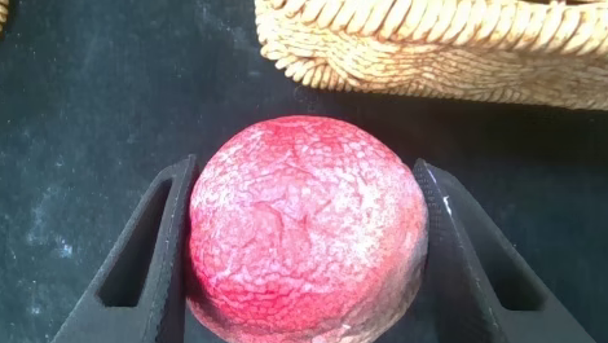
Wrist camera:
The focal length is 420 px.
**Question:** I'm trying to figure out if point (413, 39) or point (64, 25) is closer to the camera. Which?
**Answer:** point (413, 39)

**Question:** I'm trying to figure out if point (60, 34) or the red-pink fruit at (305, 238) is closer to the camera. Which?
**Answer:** the red-pink fruit at (305, 238)

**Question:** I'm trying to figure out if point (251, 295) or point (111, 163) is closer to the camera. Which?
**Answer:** point (251, 295)

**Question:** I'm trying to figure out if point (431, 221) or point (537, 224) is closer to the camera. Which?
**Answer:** point (431, 221)

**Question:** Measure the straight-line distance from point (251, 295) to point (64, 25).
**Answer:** 12.4 cm

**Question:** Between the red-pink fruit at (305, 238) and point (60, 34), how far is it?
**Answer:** 12.4 cm

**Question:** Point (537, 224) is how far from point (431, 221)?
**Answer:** 6.0 cm

